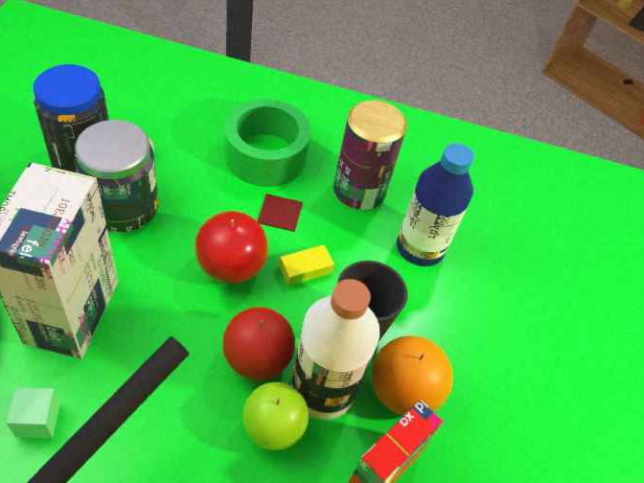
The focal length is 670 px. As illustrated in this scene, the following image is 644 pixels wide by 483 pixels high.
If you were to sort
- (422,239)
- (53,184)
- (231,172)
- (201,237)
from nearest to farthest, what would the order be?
(53,184) < (201,237) < (422,239) < (231,172)

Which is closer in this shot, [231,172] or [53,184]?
[53,184]

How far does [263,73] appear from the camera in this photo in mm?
944

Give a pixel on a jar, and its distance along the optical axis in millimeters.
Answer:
(67, 109), 696 millimeters

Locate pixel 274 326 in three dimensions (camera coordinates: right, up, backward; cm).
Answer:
(-4.5, -8.0, -63.0)

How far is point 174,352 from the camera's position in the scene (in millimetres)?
537

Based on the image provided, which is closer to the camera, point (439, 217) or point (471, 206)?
point (439, 217)

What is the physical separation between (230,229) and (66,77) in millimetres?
252

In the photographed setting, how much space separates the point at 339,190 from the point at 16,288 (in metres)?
0.384

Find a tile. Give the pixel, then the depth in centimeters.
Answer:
(280,212), 79.3 centimeters

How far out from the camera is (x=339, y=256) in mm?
769

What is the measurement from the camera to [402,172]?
861 mm

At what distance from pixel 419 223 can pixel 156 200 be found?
296 millimetres

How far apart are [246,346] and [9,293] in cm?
21.5

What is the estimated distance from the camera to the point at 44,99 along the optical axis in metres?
0.693

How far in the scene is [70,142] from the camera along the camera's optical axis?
0.729 m

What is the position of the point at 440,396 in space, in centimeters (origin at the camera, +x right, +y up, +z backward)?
(10.9, -14.2, -62.2)

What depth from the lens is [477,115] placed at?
225.3cm

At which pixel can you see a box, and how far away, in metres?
(52, 259), 0.525 metres

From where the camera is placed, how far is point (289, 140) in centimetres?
86.0

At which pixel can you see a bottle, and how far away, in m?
(335,350), 0.549 m
